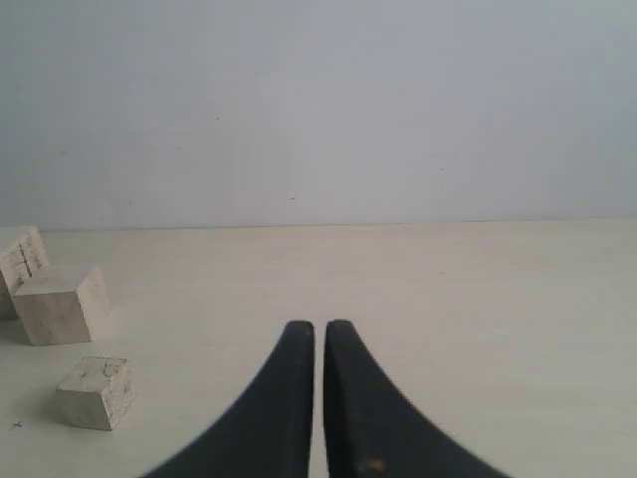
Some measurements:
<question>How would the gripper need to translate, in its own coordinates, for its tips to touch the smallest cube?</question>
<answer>Left by 0.162 meters, down by 0.178 meters, forward by 0.201 meters</answer>
